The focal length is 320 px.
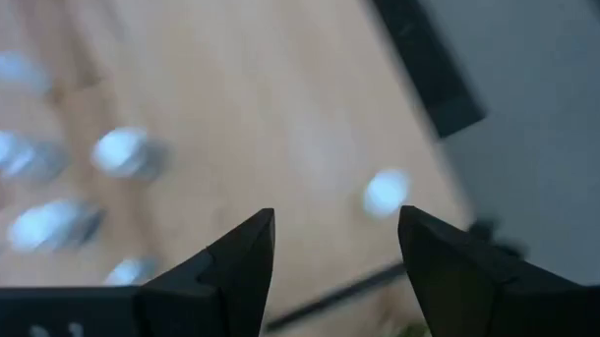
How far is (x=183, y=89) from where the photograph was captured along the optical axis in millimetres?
455

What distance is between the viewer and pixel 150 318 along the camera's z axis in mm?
39

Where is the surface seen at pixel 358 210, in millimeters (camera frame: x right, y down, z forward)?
(51, 37, 278)

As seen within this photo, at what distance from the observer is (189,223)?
0.431 metres

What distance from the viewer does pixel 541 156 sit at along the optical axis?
3.786ft

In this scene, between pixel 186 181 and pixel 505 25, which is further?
pixel 505 25

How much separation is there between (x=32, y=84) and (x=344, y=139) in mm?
467

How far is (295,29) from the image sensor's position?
30.1cm

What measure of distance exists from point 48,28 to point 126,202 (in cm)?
28.6

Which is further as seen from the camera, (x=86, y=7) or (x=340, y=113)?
(x=86, y=7)

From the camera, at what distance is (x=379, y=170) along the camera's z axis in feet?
0.921

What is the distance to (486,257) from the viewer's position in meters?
0.069

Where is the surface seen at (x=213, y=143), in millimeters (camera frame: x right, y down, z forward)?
(-118, -34, 444)

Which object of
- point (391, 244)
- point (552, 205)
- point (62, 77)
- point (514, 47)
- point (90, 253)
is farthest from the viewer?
point (514, 47)

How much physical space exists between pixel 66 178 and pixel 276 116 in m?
0.341

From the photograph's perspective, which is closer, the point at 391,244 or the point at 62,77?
the point at 391,244

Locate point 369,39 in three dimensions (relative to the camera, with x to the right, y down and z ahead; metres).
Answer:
(0.065, -0.120, 0.296)

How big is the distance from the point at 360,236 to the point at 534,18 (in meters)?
1.445

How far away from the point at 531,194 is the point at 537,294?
53.52 inches

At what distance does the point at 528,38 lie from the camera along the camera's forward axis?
121.5cm

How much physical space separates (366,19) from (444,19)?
1.158 metres

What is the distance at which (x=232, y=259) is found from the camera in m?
0.069

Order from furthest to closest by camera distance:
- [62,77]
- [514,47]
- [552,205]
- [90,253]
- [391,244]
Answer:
[514,47]
[552,205]
[62,77]
[90,253]
[391,244]
